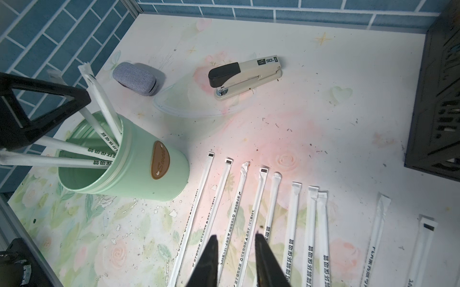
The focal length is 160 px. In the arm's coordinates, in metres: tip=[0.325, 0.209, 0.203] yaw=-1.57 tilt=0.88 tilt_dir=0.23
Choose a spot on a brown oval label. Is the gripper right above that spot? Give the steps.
Brown oval label: pixel (161, 160)
Going straight down, the gripper lands at: (264, 227)
Offset right in the image: about -0.146 m
Offset up in the image: about 0.091 m
Image right, in the arm's axes = (cos(yaw), sin(yaw)) = (cos(-1.57), sin(-1.57)) = (0.001, -1.000)
Image up, in the arm's axes = (-sin(yaw), cos(yaw)) = (1.000, 0.001)
Move = offset right * image right + offset up * image up = -0.146 * (0.001, -1.000) + 0.091 * (1.000, 0.001) = (0.091, 0.146) m
Goal = tip + move = (0.325, 0.209) + (0.091, 0.146) = (0.416, 0.355) m
Distance to move = sqrt(0.091^2 + 0.146^2) = 0.172 m
Lined up (within 0.02 m)? 0.172 >= 0.02, so no
